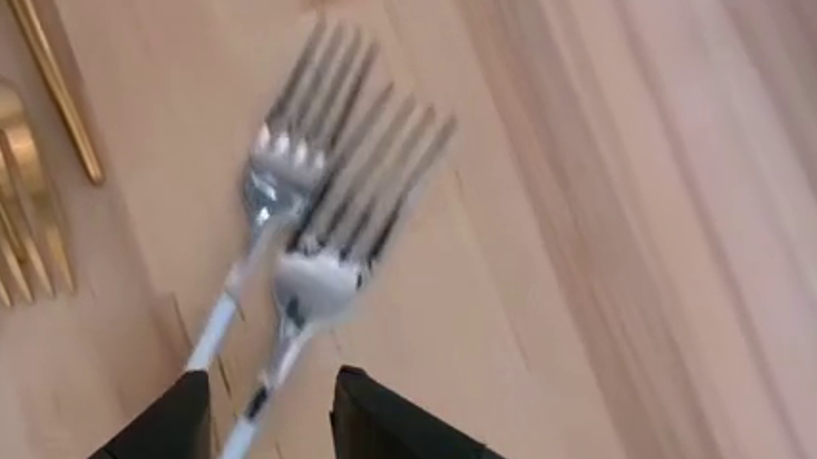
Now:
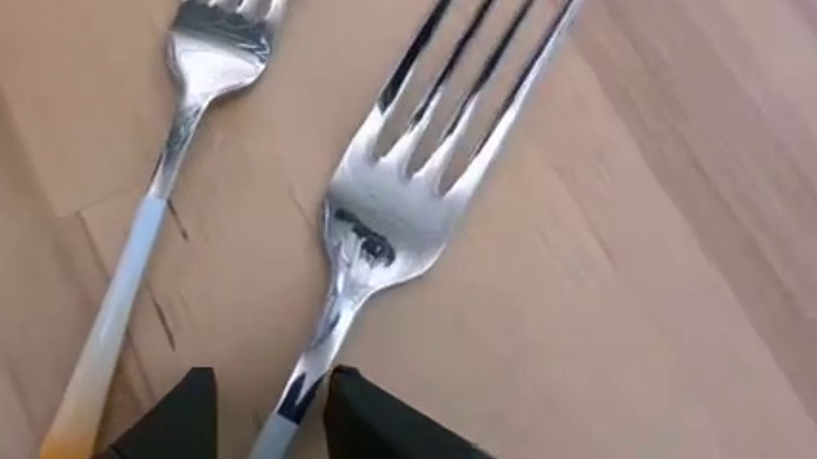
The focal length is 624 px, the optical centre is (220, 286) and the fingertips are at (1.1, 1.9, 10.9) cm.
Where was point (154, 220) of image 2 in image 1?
[224, 305]
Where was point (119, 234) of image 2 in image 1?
[199, 311]
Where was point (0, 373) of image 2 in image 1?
[113, 399]
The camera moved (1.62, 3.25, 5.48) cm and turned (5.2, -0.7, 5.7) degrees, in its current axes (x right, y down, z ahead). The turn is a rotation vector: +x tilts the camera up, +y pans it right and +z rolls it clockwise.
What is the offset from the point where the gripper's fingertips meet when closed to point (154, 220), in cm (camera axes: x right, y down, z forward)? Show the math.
Same point in image 1: (224, 305)
Lens distortion: small
With the camera's turn undone = (224, 305) rotated by (-5.2, 0.7, -5.7) degrees = (236, 361)
Shift in y = 361 - 220 = 141 px
Pixels from centre = 361 - 286 = 75 px
Depth = (focal length * move down - pixels from centre * move ahead) / shift = (624 * 3.25 - 75 * 5.48) / 141 = (2028 - 411) / 141 = 1617 / 141 = 11.5 cm
Right of the camera = (x - centre x) * depth / focal length = (154 - 220) * 11.5 / 624 = -1.2 cm
Down from the camera = (y - centre y) * depth / focal length = (220 - 286) * 11.5 / 624 = -1.2 cm
From the fingertips = (right, down, depth) - fingertips = (-1.2, -1.2, 11.5) - (1.1, 1.9, 10.9) = (-2.3, -3.1, 0.6) cm
Between the fingers? no
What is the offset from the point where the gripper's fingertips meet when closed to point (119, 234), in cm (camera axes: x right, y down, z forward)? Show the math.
Same point in image 1: (199, 311)
Lens distortion: small
With the camera's turn undone = (199, 311) rotated by (-5.2, 0.7, -5.7) degrees = (212, 370)
Shift in y = 370 - 234 = 136 px
Pixels from centre = 370 - 286 = 84 px
Depth = (focal length * move down - pixels from centre * move ahead) / shift = (624 * 3.25 - 84 * 5.48) / 136 = (2028 - 460.32) / 136 = 1567.68 / 136 = 11.5 cm
Right of the camera = (x - centre x) * depth / focal length = (119 - 220) * 11.5 / 624 = -1.9 cm
Down from the camera = (y - centre y) * depth / focal length = (234 - 286) * 11.5 / 624 = -1.0 cm
From the fingertips = (right, down, depth) - fingertips = (-1.9, -1.0, 11.5) - (1.1, 1.9, 10.9) = (-3.0, -2.9, 0.6) cm
Between the fingers? no
